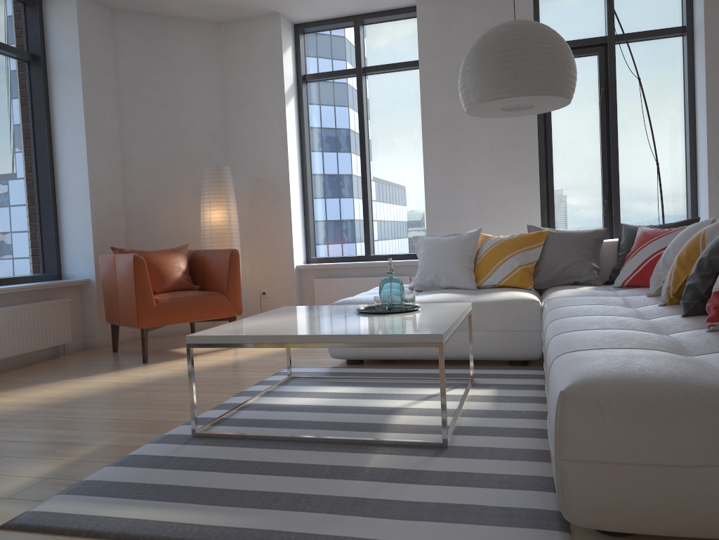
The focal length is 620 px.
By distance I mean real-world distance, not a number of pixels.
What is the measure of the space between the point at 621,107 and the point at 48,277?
520 centimetres

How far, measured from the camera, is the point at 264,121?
19.7 feet

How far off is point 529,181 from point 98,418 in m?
3.90

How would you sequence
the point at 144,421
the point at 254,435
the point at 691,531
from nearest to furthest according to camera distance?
the point at 691,531 → the point at 254,435 → the point at 144,421

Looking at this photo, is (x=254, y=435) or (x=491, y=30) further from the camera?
(x=491, y=30)

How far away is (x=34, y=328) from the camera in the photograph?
4.68 m

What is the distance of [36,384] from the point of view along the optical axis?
3966mm

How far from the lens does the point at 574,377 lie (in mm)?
1649

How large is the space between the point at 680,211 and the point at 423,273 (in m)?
2.64

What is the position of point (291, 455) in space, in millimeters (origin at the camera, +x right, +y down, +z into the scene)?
(-256, 700, 2356)

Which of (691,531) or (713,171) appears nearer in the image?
(691,531)

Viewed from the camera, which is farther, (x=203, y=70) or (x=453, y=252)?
(x=203, y=70)

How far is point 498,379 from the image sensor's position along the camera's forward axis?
342cm

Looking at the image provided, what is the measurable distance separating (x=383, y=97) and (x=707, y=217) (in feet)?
10.2

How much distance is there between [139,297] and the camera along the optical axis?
445cm

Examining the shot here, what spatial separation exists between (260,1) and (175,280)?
2.64m

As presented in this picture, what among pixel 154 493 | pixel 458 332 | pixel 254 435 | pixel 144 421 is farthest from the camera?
pixel 458 332

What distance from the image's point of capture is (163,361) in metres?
4.54

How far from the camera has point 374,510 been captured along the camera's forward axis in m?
1.84

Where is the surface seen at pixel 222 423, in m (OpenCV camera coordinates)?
(-0.62, 0.70, 2.82)

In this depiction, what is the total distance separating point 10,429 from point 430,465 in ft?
6.71

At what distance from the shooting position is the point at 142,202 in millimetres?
5763

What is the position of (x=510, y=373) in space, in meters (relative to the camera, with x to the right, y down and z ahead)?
(0.86, 0.59, 3.54)
